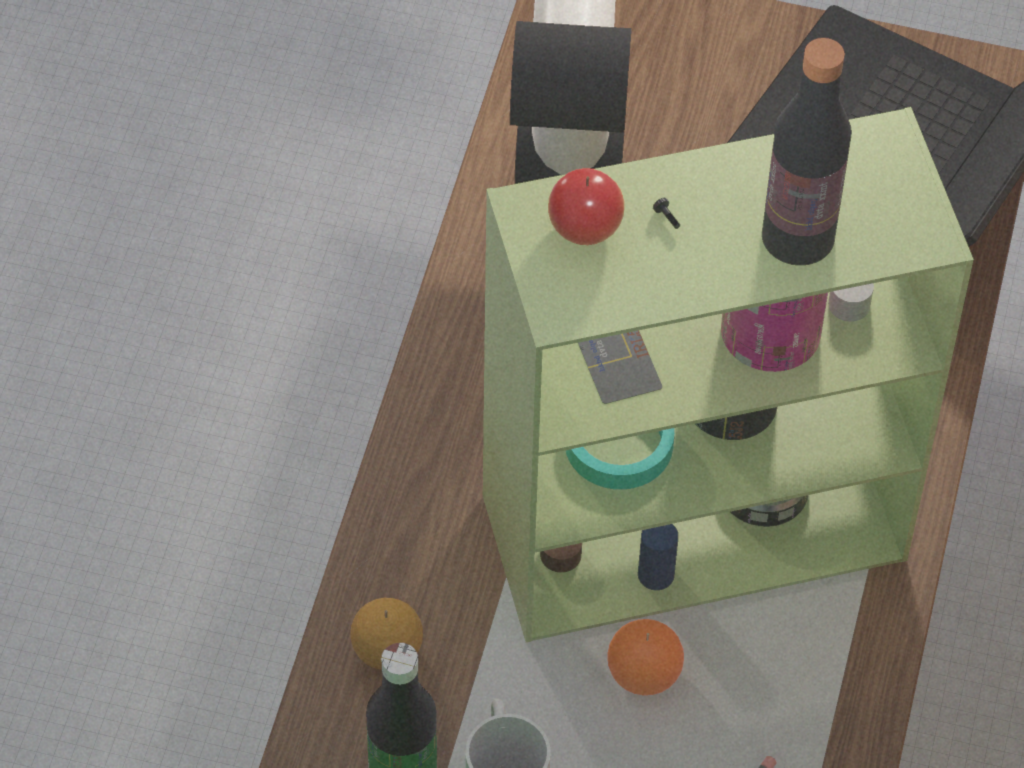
> Let me know the depth of the card at pixel (620, 366).
About 2.8 metres.
> What distance is the bolt at pixel (664, 209) from the camera at?
About 2.7 metres.
> Find the depth of the point at (214, 606).
That's 3.8 metres.
> Which is more close to camera, the point at (261, 71) or the cylinder at pixel (851, 302)?
The cylinder at pixel (851, 302) is nearer.
